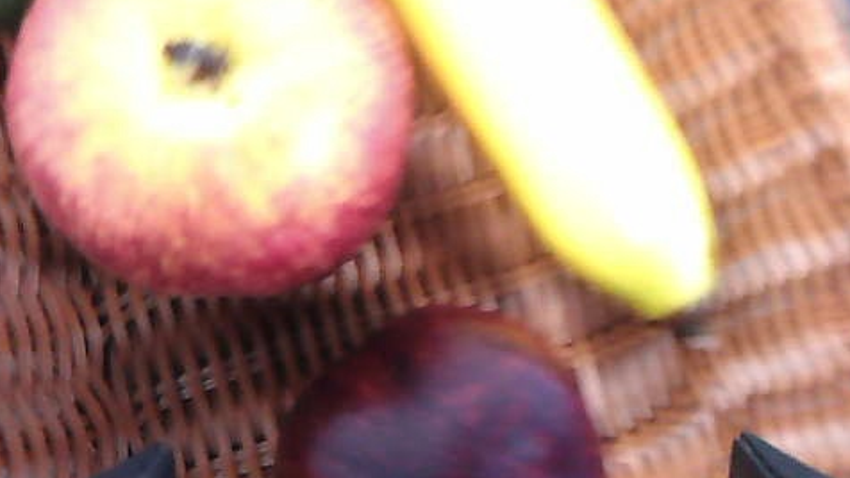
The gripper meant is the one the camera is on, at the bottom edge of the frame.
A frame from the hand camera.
alignment offset from the gripper's centerline to the plum:
Left by 0.3 cm, down by 0.4 cm
lens-to-plum distance:
12.7 cm
